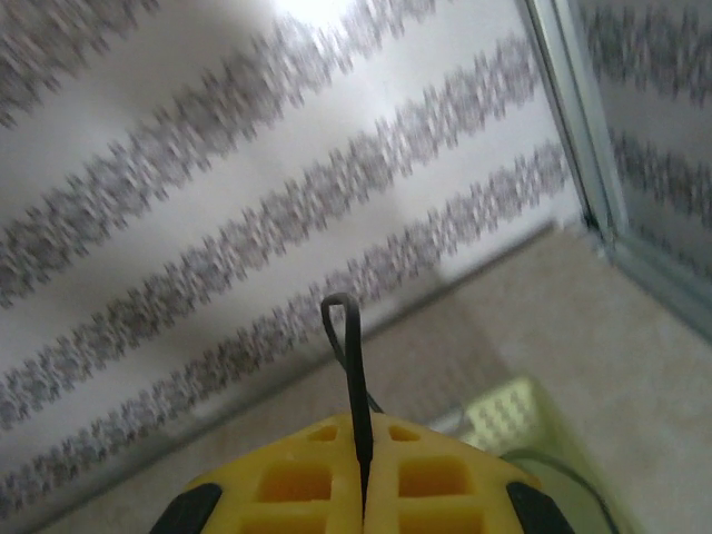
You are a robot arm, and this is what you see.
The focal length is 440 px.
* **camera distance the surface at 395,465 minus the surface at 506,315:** -438 millimetres
